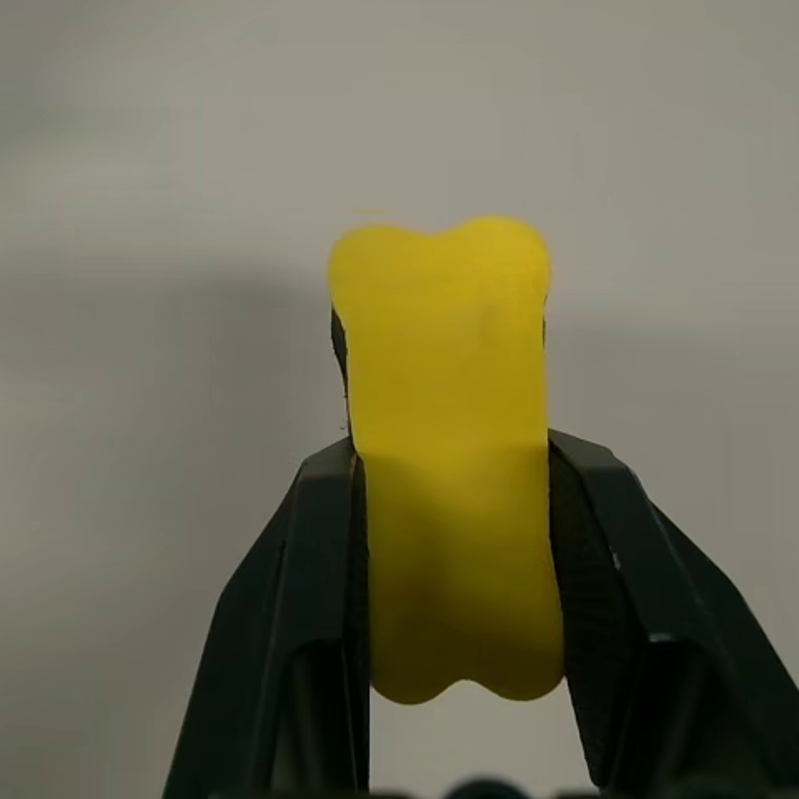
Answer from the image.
1. Planning a pinch grasp on the eraser: how wide is it? Tell me briefly.
Measured across, the eraser comes to 2.4 centimeters.
2. Quick question, how long is the eraser? Tell me briefly.
The real-world length of the eraser comes to approximately 6.2 centimeters.
3. Estimate depth: the eraser. Tell me briefly.
Looking through the camera, the eraser is about 8.7 centimeters away.
